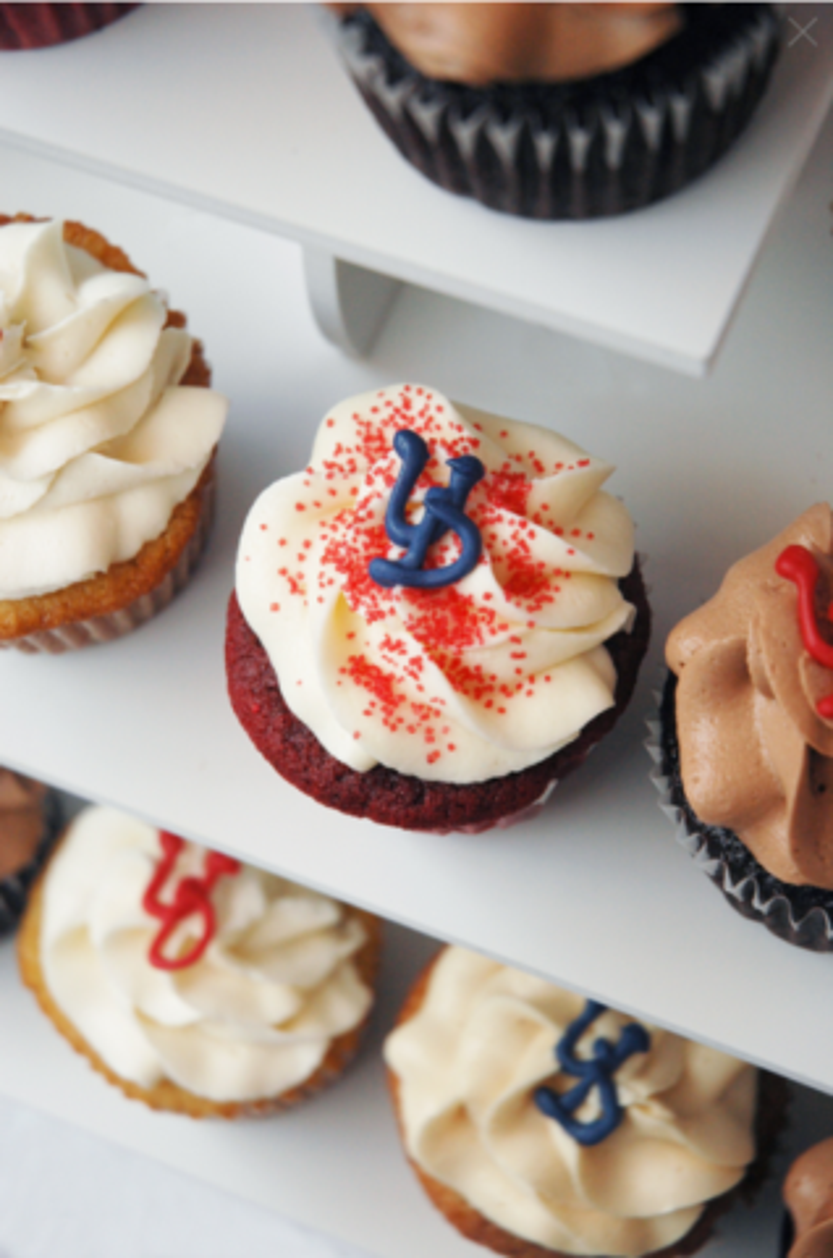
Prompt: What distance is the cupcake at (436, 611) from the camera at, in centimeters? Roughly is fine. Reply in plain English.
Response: The cupcake at (436, 611) has a depth from the camera of 32 cm.

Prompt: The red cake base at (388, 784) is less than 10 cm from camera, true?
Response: no

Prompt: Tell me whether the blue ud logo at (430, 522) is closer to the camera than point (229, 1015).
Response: yes

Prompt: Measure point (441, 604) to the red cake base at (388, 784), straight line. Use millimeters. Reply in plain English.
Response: The direct distance between point (441, 604) and the red cake base at (388, 784) works out to 32 mm.

